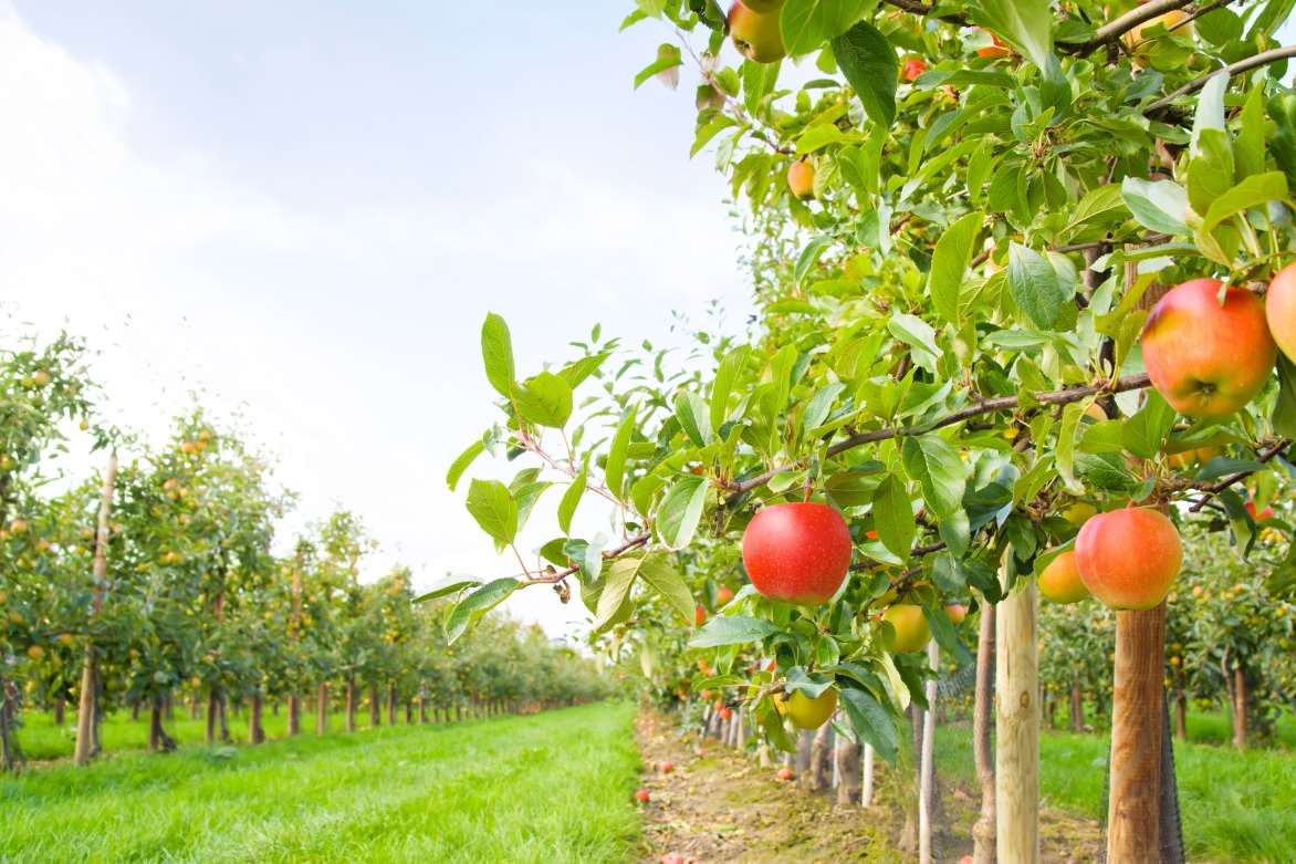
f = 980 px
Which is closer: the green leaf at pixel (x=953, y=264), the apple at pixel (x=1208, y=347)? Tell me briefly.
The apple, by the look of it.
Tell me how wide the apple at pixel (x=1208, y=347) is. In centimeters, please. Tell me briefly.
About 7.3 cm.
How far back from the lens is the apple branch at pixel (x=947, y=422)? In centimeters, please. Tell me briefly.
Somewhere near 70.1 cm.
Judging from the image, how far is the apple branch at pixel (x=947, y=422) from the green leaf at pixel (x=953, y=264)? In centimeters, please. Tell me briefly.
It's about 11.1 cm.
